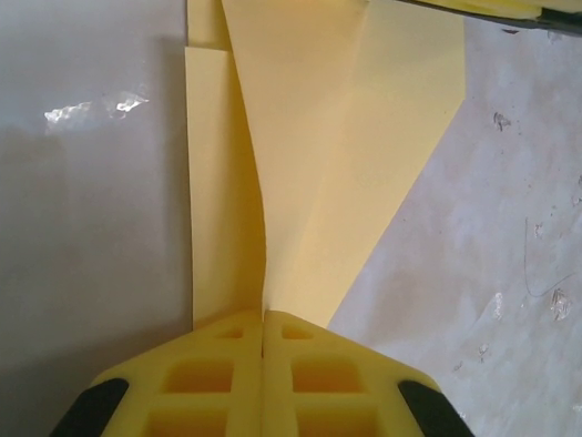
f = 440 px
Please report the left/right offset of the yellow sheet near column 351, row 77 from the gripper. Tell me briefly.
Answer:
22 millimetres right, approximately.
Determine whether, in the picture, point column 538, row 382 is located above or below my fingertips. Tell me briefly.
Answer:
In the picture, point column 538, row 382 is below the fingertips.
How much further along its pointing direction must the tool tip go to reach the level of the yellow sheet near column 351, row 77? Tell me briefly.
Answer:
39 millimetres or so.
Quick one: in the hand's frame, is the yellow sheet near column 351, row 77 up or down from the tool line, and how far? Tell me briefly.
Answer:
Move 46 millimetres up.
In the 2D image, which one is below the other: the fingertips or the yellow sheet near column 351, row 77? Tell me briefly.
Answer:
In the 2D image, the fingertips are below the yellow sheet near column 351, row 77.
